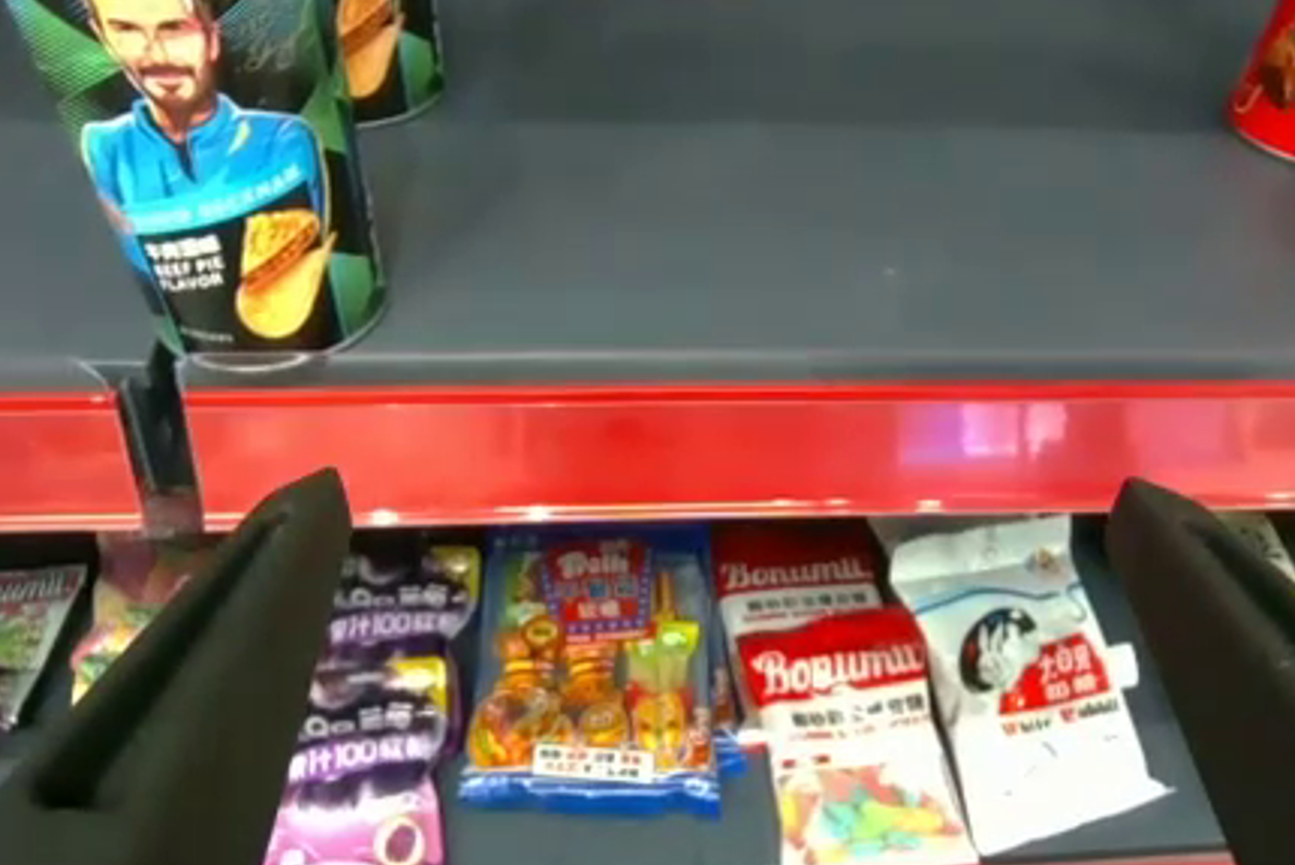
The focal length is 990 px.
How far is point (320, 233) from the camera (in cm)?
25.1
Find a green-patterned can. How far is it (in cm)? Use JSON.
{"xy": [191, 73], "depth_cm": 21.2}
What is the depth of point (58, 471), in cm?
27.6
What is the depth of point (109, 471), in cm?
27.7
